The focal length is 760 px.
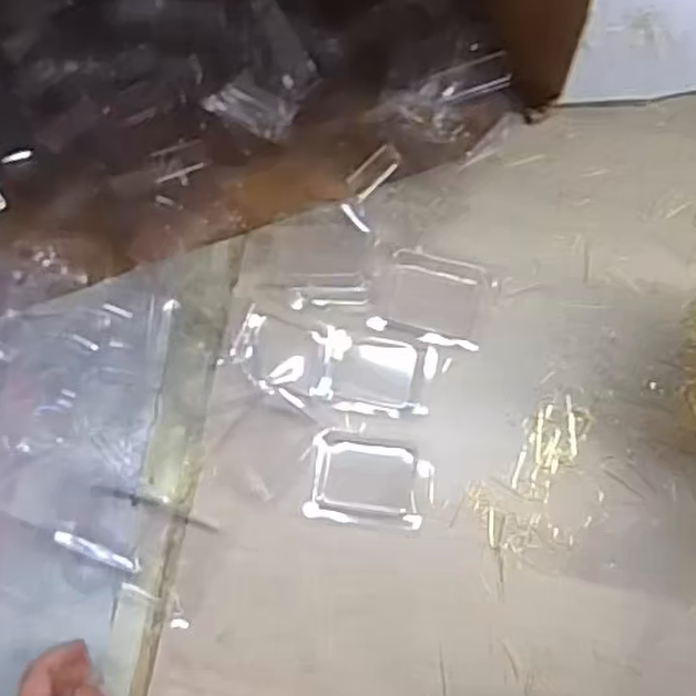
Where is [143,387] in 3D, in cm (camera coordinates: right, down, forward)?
(-16.5, 3.8, 63.3)

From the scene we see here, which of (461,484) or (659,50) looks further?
(659,50)

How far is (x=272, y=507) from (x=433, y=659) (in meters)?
0.17

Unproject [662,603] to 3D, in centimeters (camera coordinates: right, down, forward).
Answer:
(24.1, 19.7, 54.8)

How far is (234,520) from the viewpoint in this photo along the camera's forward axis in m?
0.60

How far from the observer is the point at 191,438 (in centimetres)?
62.3

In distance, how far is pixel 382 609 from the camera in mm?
569

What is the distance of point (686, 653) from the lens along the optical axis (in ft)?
1.77

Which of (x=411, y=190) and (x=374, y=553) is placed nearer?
(x=374, y=553)

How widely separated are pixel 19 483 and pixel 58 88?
295 mm

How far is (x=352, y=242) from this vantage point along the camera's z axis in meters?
0.64

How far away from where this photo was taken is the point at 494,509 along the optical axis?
578 millimetres

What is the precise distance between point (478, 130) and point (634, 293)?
176 mm

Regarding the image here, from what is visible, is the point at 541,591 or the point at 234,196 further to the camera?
the point at 234,196

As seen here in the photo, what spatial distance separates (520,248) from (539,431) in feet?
0.48

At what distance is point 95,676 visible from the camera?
58.1 cm

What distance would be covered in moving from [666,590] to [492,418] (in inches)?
7.37

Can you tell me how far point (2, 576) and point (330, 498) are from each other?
27.4 cm

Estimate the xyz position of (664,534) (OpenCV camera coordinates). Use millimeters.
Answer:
(243, 145, 557)

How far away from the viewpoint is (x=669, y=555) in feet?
1.82

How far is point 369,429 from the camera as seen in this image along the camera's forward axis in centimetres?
59.8
